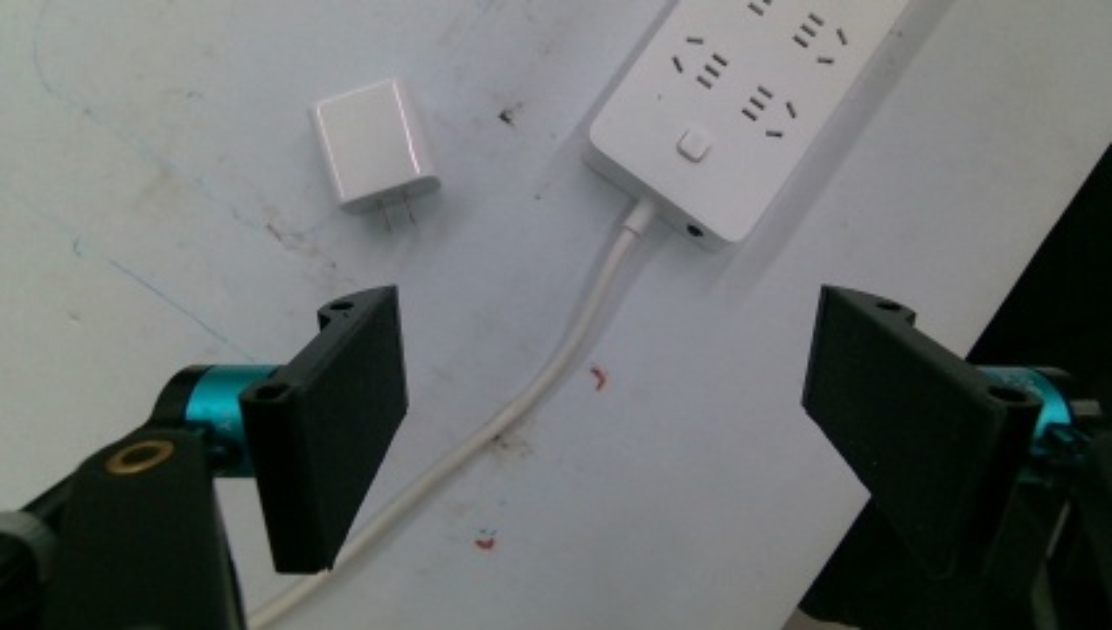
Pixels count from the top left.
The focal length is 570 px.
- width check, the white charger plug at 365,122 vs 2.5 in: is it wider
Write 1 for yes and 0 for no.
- 0
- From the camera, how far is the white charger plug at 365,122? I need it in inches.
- 10 in
